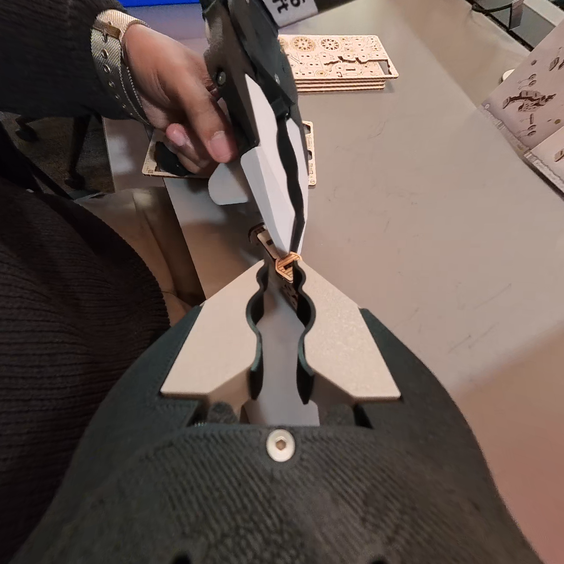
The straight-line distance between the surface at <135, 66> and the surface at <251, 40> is 95 mm.
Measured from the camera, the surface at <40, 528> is 43 mm away.
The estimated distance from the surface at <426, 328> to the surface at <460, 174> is 186 mm.
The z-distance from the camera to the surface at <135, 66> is 168 mm.
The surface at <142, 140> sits 658 mm from the camera.
